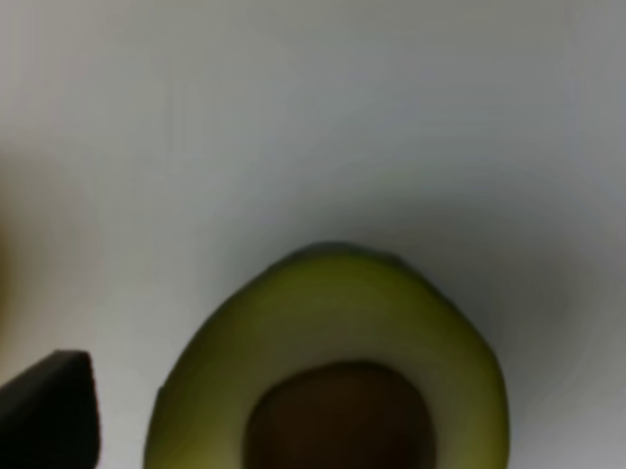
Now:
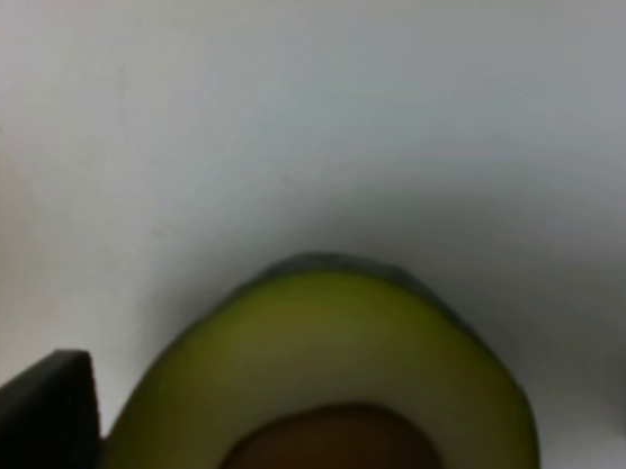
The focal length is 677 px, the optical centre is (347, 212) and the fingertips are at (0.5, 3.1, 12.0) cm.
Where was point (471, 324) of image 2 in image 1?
[451, 298]
